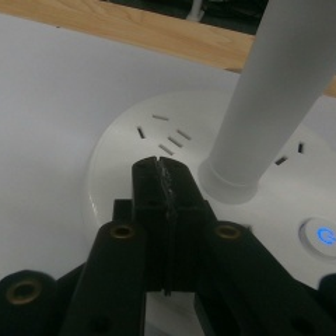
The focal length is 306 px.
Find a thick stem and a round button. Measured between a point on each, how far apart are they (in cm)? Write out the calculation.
Thick stem: at (291, 84), depth ~ 7.7 cm
Round button: at (325, 237), depth ~ 11.0 cm
Gap in the image plane ~ 5.6 cm
Depth gap = 11.0 - 7.7 = 3.3 cm
Straight-line distance = sqrt(gap in the image plane**2 + depth gap**2) = sqrt(5.6**2 + 3.3**2) = 6.5 cm
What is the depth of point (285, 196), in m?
0.12
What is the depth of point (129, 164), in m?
0.13
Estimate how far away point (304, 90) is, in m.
0.08
